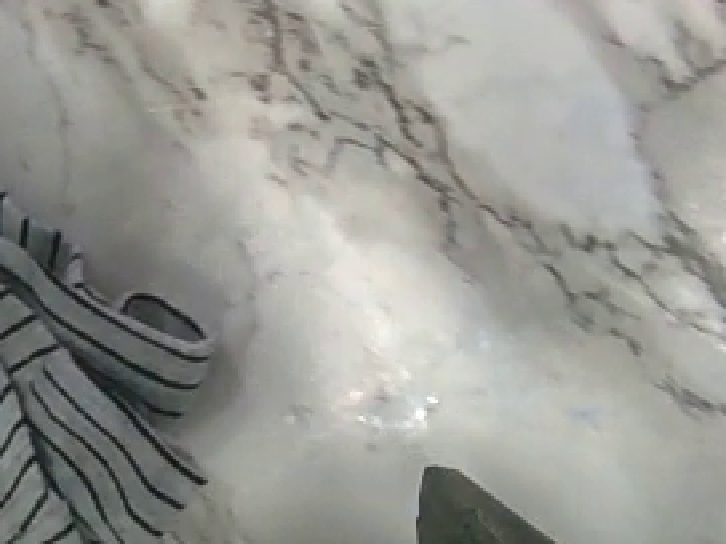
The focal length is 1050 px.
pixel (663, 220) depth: 17.1 cm.
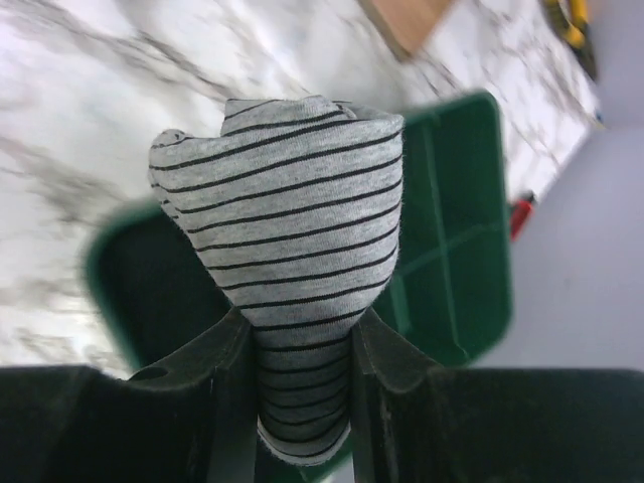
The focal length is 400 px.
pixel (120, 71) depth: 24.4 cm.
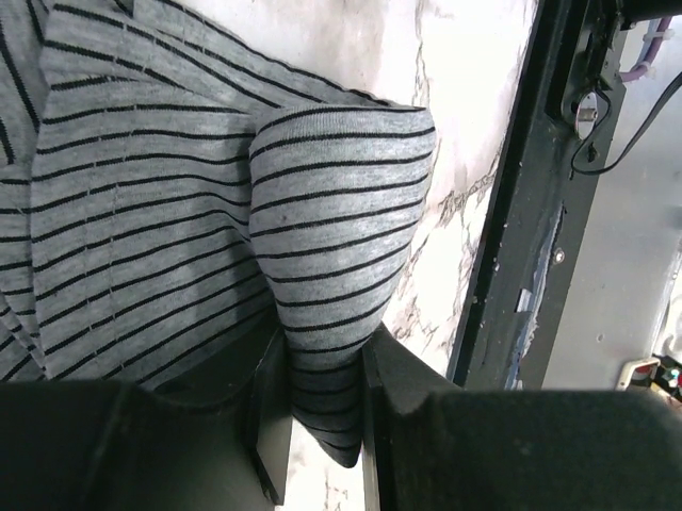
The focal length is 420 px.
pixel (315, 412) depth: 11.1 cm.
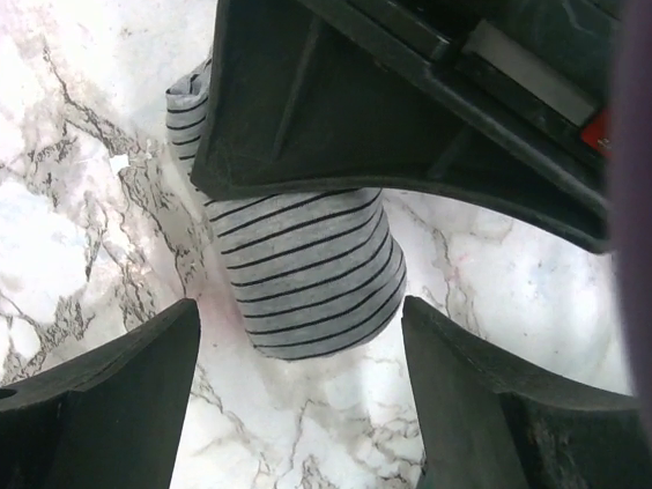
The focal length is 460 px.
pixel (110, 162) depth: 16.9 cm.
